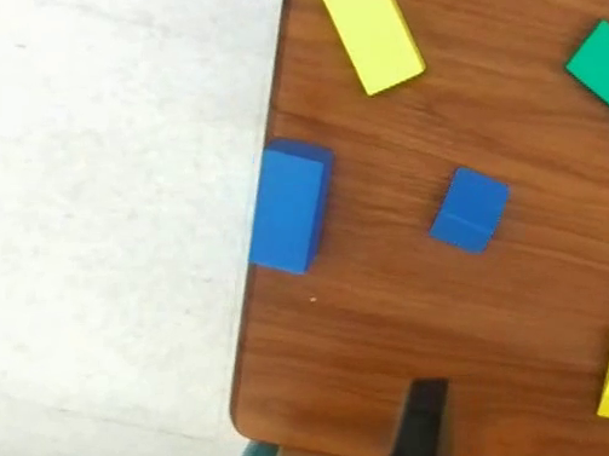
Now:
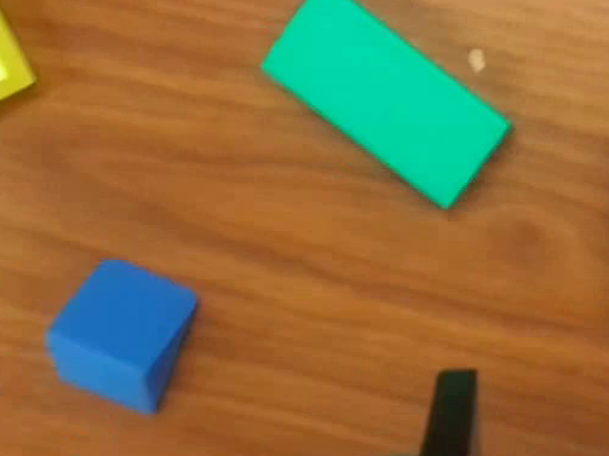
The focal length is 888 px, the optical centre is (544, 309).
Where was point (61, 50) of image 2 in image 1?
[440, 49]
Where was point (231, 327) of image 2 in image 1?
[525, 204]
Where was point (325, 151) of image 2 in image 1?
[586, 108]
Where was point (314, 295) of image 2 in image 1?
[574, 187]
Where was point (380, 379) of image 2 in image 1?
[607, 233]
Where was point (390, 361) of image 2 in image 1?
out of view
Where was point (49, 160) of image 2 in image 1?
[429, 111]
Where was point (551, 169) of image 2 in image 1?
out of view
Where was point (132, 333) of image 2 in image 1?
[483, 210]
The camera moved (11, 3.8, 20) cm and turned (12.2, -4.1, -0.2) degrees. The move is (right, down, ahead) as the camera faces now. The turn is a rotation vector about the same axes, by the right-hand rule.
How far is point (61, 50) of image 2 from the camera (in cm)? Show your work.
Match in image 1: (440, 49)
Lens distortion: small
With the camera's turn undone = (440, 49) rotated by (-12.2, 4.1, 0.2) degrees = (507, 246)
Parallax in x = 507 - 61 = 446 px
Pixels from centre = 507 - 544 = -37 px
Depth = (focal length * move right - pixels from centre * move ahead) / parallax = (888 * 11 - (-37) * 20) / 446 = (9768 - (-740)) / 446 = 10508 / 446 = 23.6 cm
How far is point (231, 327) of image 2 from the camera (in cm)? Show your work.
Match in image 1: (525, 204)
Lens distortion: small
With the camera's turn undone = (525, 204) rotated by (-12.2, 4.1, 0.2) degrees = (589, 394)
Parallax in x = 589 - 231 = 358 px
Pixels from centre = 589 - 544 = 45 px
Depth = (focal length * move right - pixels from centre * move ahead) / parallax = (888 * 11 - 45 * 20) / 358 = (9768 - 900) / 358 = 8868 / 358 = 24.8 cm
